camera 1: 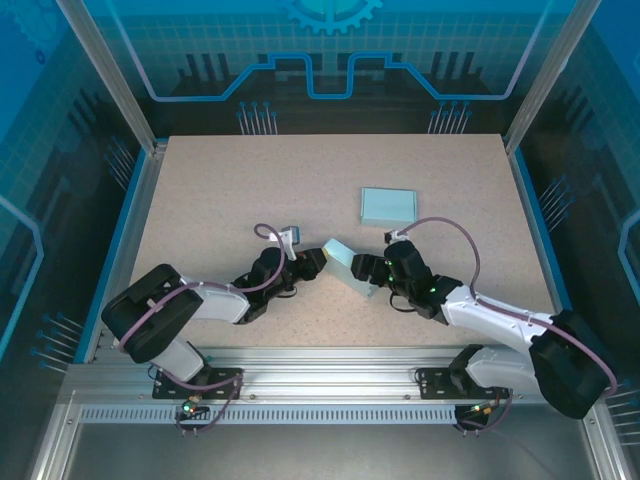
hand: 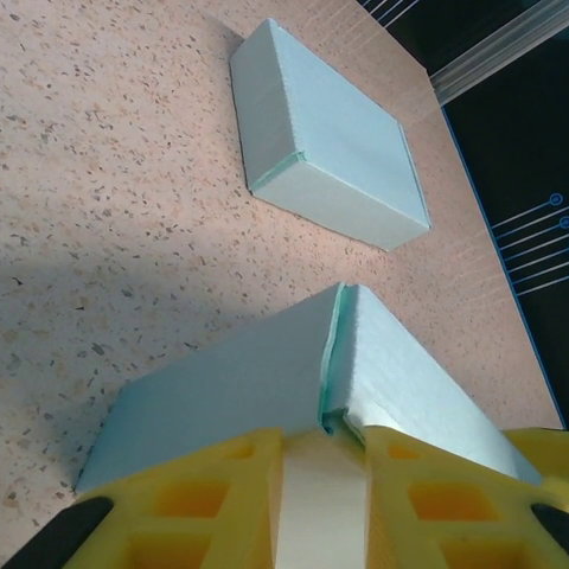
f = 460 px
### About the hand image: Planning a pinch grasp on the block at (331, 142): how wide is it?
171 mm

